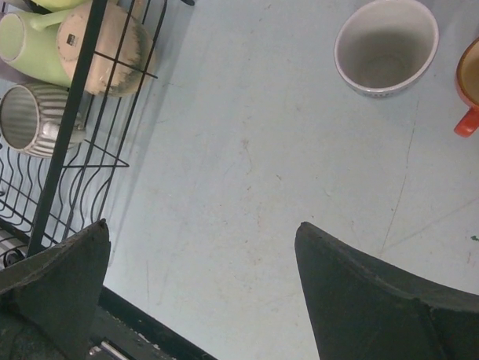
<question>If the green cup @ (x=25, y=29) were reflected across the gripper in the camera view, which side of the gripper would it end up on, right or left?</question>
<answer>Right</answer>
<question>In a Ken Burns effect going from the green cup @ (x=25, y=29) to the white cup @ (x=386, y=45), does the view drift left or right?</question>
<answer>Right</answer>
